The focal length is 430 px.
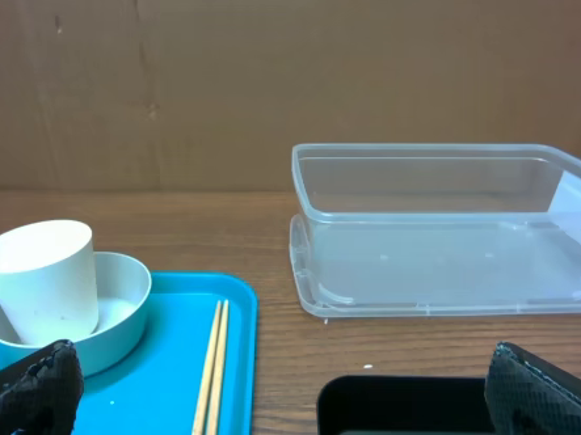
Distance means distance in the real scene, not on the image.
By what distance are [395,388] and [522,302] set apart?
0.204 meters

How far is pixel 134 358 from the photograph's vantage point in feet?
1.099

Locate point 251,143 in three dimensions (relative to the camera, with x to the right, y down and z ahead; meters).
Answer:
(-0.056, -0.106, 0.606)

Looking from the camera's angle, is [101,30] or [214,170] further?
[214,170]

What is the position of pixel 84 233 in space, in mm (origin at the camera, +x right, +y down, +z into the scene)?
(-162, 13, 331)

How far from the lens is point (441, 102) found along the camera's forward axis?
0.591 m

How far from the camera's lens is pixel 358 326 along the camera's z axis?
15.01 inches

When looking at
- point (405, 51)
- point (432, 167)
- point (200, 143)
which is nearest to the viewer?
point (432, 167)

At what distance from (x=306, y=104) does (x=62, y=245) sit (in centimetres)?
36.8

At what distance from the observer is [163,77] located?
55.7cm

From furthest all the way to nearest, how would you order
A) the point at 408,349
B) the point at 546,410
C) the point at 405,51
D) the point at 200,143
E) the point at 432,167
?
the point at 200,143 > the point at 405,51 > the point at 432,167 > the point at 408,349 > the point at 546,410

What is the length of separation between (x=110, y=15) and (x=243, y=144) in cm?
23.4

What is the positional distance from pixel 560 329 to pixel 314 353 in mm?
226

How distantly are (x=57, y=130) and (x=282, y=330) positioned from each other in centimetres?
44.1

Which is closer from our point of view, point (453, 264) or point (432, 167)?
point (453, 264)

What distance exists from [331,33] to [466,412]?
1.483 ft

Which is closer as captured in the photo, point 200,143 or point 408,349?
point 408,349

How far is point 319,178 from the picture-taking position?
49.8 centimetres

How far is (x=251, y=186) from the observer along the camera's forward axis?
639mm

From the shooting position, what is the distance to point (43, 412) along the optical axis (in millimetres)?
81

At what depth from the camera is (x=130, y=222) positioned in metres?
0.545

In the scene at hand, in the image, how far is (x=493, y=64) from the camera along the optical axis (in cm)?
57.1

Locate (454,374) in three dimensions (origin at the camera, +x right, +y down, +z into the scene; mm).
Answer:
(128, 122, 336)
